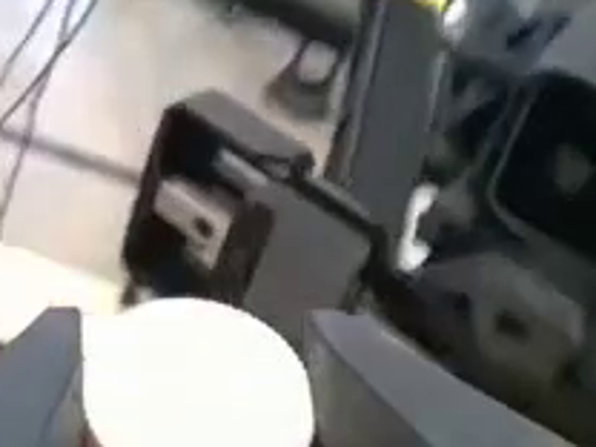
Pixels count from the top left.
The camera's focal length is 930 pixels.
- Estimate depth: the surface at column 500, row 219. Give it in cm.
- 22.4 centimetres
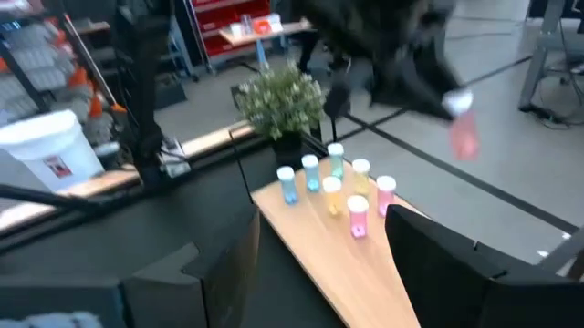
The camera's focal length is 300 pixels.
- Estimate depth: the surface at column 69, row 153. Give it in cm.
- 202.3 centimetres
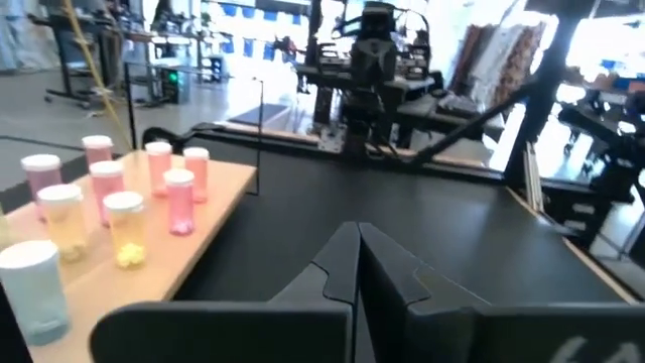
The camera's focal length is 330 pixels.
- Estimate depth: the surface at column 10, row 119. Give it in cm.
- 287.6 centimetres
